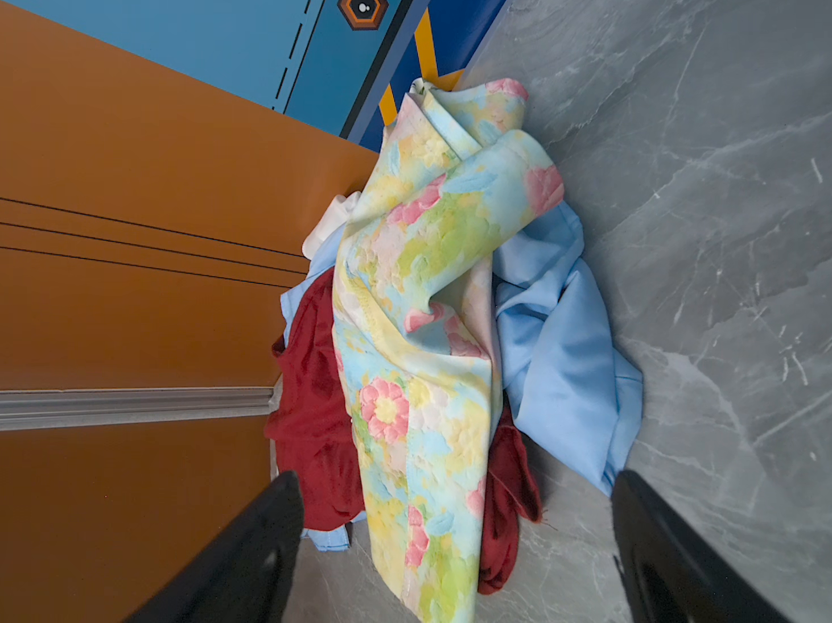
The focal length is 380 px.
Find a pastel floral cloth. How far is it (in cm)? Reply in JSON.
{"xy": [466, 178], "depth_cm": 20.2}
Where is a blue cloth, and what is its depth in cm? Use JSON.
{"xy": [572, 385], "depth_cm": 21.4}
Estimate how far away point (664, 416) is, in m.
0.211
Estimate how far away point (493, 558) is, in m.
0.256
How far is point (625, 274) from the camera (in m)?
0.241
